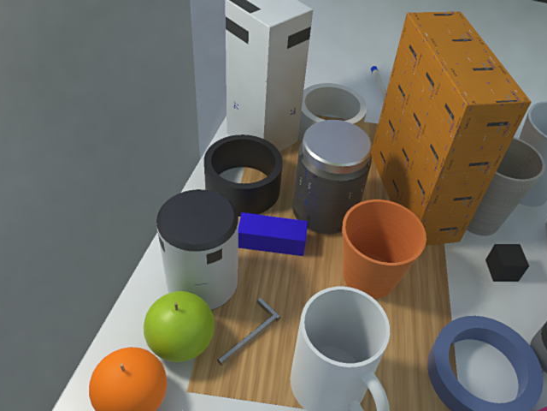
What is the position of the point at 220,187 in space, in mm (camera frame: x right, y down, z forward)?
(-60, -21, 608)

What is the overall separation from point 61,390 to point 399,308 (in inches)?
36.63

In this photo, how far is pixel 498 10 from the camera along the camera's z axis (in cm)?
102.9

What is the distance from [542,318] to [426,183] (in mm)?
194

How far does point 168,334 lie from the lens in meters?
0.471

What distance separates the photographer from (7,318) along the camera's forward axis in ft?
3.070

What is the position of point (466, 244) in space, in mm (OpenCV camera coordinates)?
(231, 47, 627)

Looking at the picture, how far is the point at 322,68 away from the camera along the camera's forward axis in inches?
33.66

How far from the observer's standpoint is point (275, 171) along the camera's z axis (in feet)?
2.039

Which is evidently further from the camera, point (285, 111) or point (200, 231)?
point (285, 111)

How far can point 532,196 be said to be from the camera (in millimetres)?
659

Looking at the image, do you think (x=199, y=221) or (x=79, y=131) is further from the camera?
(x=79, y=131)

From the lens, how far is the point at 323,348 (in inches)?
20.55

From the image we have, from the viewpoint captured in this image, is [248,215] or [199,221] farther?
[248,215]

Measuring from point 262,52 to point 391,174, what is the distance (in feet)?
0.706

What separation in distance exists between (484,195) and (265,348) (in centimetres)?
29.5

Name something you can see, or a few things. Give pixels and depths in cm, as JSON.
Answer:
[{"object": "cup", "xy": [381, 242], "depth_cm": 58.9}, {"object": "cube", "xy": [507, 263], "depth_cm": 57.2}, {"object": "box", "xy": [266, 68], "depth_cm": 59.5}]

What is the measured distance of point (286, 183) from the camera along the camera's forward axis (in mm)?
677
